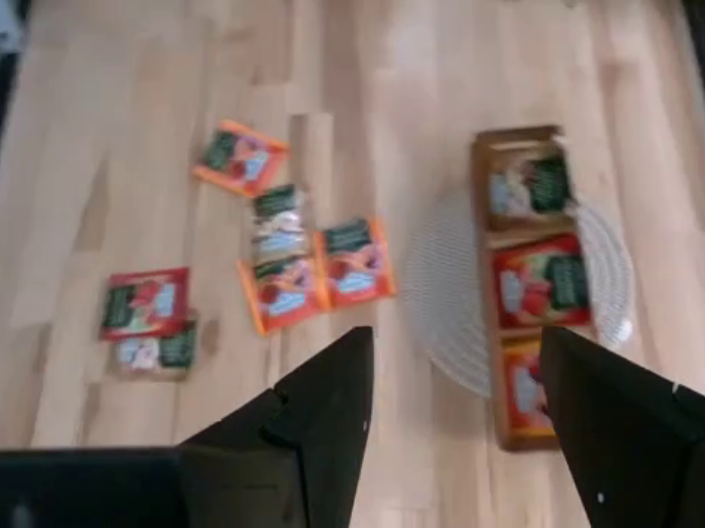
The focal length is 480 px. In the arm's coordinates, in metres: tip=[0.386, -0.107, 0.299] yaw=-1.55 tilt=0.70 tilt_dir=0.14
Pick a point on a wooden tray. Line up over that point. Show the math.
Wooden tray: pixel (497, 238)
Where the gripper would land: (470, 404)
Gap right in the image ≈ 0.026 m
Gap up in the image ≈ 0.126 m
Image right, in the arm's axes = (cos(yaw), sin(yaw)) = (cos(-1.55), sin(-1.55)) = (0.021, -1.000)
Image up, in the arm's axes = (-sin(yaw), cos(yaw)) = (1.000, 0.021)
Move = gap right × image right + gap up × image up = 0.026 × (0.021, -1.000) + 0.126 × (1.000, 0.021) = (0.127, -0.023) m
New position = tip + move = (0.386, -0.107) + (0.127, -0.023) = (0.513, -0.130) m
Length of the move = √(0.127² + (-0.023)²) = 0.129 m
Lined up before the move (within 0.02 m)? 0.129 ≥ 0.02, so no
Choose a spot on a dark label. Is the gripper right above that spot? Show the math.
Dark label: pixel (346, 238)
Where the gripper would land: (470, 404)
Gap right in the image ≈ -0.109 m
Gap up in the image ≈ 0.147 m
Image right, in the arm's axes = (cos(yaw), sin(yaw)) = (cos(-1.55), sin(-1.55)) = (0.021, -1.000)
Image up, in the arm's axes = (-sin(yaw), cos(yaw)) = (1.000, 0.021)
Move = gap right × image right + gap up × image up = -0.109 × (0.021, -1.000) + 0.147 × (1.000, 0.021) = (0.145, 0.112) m
New position = tip + move = (0.386, -0.107) + (0.145, 0.112) = (0.531, 0.005) m
Length of the move = √(0.145² + 0.112²) = 0.183 m
Lined up (within 0.02 m)? 0.183 ≥ 0.02, so no
